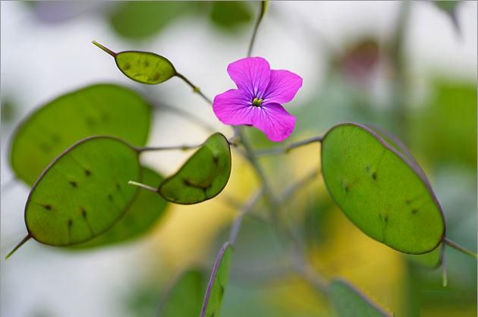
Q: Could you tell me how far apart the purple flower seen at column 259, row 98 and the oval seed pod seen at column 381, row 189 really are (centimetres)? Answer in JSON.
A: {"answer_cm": 4.2}
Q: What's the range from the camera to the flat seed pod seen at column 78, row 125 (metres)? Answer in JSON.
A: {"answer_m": 0.308}
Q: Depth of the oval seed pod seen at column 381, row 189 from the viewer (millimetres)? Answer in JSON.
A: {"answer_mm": 253}
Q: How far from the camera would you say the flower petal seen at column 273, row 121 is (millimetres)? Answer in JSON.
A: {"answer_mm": 249}
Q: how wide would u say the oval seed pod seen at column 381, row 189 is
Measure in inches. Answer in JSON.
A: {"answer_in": 0.9}
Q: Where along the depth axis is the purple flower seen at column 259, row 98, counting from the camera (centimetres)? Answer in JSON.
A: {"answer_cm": 25.9}
